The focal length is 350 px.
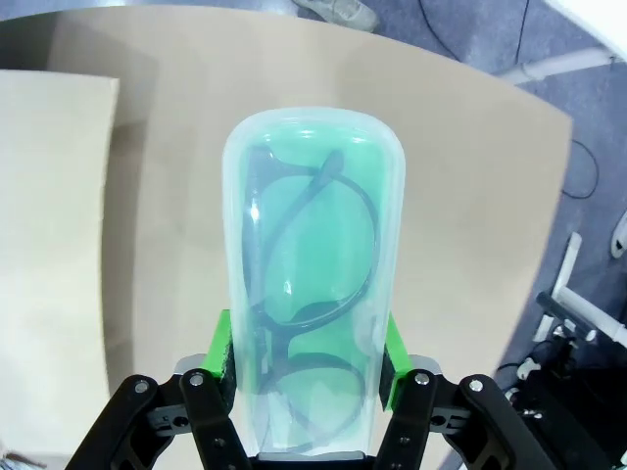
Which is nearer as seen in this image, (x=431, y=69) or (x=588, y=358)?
(x=431, y=69)

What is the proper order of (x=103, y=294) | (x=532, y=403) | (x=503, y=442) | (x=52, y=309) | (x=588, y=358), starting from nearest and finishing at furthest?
1. (x=503, y=442)
2. (x=52, y=309)
3. (x=103, y=294)
4. (x=532, y=403)
5. (x=588, y=358)

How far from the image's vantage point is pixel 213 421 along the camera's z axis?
0.273 feet

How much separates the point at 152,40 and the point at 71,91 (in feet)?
0.25

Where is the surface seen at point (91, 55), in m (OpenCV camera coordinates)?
(-0.177, -0.149, 0.215)

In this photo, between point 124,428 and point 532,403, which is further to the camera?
point 532,403

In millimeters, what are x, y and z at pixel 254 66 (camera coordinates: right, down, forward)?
(-42, -125, 227)

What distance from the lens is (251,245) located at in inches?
4.62

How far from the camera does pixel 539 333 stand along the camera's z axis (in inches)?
50.65

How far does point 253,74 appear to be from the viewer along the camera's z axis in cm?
22.9

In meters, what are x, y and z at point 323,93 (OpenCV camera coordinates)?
(0.007, -0.105, 0.234)

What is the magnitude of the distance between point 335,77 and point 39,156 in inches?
8.23

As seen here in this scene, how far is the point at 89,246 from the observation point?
0.690 ft

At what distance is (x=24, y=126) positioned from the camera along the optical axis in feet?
0.54

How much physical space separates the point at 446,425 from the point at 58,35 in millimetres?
365

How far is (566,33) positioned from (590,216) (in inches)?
30.00

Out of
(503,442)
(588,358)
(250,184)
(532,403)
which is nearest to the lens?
(503,442)

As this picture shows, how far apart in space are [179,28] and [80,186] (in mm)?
134

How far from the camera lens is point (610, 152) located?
1102 millimetres

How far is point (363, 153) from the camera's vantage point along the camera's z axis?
11.0 cm

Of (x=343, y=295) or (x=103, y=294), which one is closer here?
(x=343, y=295)

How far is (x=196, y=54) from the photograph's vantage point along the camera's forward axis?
222 mm

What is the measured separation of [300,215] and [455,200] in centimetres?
18.4
